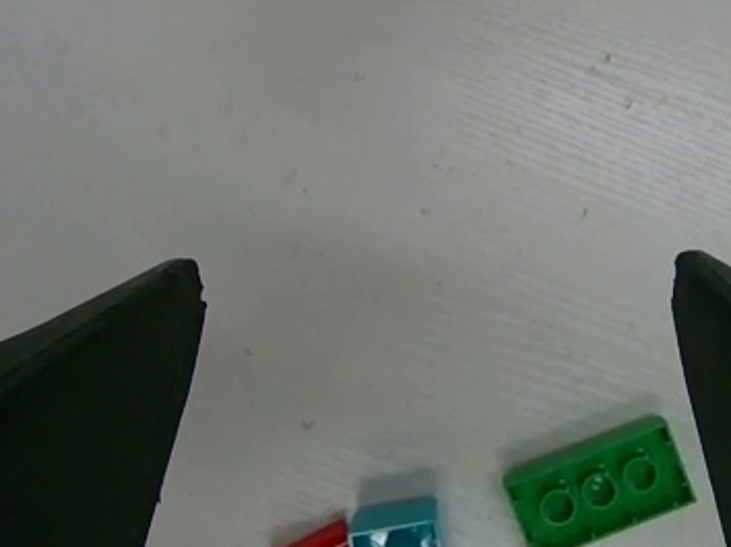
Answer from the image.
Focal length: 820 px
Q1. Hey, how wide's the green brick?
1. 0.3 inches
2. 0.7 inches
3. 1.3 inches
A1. 3. 1.3 inches

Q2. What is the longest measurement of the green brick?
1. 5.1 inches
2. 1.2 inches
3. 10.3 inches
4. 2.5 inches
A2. 4. 2.5 inches

